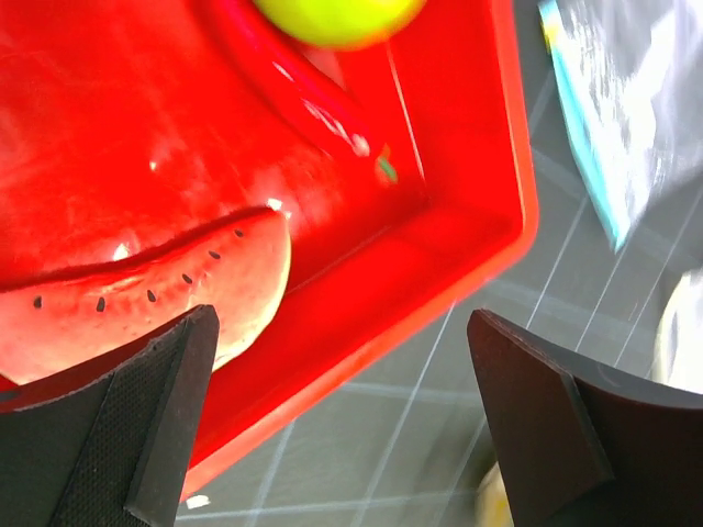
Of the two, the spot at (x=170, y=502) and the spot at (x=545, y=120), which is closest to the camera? spot at (x=170, y=502)
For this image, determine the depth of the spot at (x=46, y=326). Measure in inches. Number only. 7.4
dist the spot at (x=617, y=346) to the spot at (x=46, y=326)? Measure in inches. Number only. 22.4
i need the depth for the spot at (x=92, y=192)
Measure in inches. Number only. 7.9
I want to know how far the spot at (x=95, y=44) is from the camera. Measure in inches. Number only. 7.2
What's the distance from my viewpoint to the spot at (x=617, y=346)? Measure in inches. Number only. 20.4
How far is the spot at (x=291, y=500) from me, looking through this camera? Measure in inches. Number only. 12.9
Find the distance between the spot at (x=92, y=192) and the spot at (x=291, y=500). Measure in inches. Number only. 10.2
